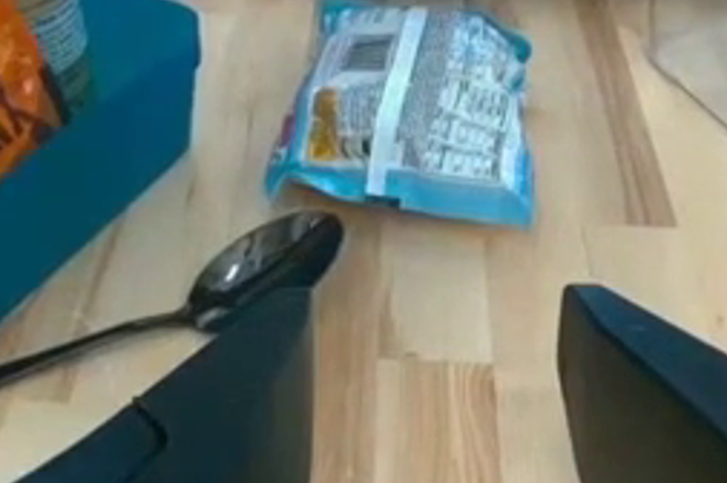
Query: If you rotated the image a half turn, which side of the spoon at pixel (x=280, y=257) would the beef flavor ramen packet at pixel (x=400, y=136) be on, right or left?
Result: left
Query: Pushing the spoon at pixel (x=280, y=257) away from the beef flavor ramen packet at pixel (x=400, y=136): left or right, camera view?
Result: left
